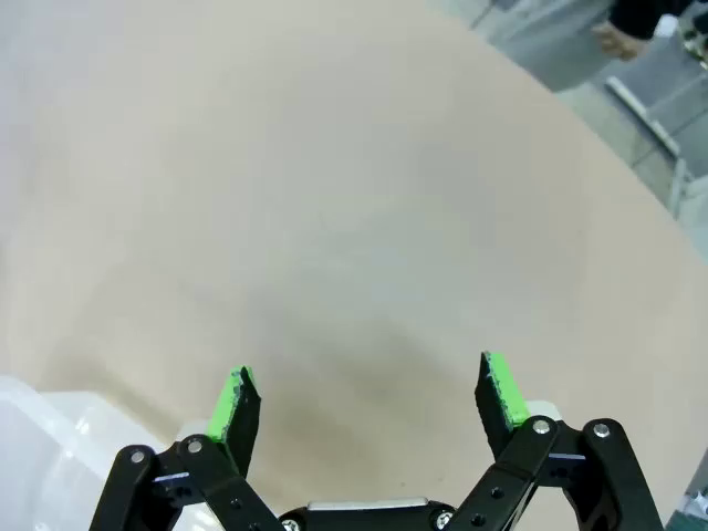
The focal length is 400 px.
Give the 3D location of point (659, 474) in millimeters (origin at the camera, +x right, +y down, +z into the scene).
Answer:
(292, 192, 269)

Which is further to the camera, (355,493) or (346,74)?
(346,74)

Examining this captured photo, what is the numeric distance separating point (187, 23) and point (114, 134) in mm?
107

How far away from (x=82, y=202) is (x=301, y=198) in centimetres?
15.5

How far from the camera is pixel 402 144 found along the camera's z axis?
264mm

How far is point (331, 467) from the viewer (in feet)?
0.763

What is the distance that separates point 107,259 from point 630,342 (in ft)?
1.303

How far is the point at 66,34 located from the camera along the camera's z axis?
9.45 inches

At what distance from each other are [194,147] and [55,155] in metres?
0.115

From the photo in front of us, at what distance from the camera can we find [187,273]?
0.771 feet

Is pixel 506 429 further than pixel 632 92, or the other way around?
pixel 632 92

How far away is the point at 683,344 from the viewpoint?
287 millimetres

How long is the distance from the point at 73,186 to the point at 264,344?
177mm

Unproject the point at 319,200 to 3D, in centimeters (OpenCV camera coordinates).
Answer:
(-2.2, -4.6, 25.2)

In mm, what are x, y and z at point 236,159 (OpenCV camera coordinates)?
(-77, -74, 248)

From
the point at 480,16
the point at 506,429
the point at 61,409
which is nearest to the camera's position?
the point at 506,429

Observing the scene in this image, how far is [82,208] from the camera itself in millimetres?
229

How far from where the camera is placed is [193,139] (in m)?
0.245

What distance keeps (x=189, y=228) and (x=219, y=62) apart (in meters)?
0.127

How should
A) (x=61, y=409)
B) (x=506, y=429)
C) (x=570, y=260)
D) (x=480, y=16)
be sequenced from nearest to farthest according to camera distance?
1. (x=506, y=429)
2. (x=61, y=409)
3. (x=570, y=260)
4. (x=480, y=16)

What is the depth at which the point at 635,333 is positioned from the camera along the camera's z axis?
27.7 cm

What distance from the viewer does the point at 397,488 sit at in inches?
9.30

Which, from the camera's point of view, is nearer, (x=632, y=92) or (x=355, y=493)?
(x=355, y=493)
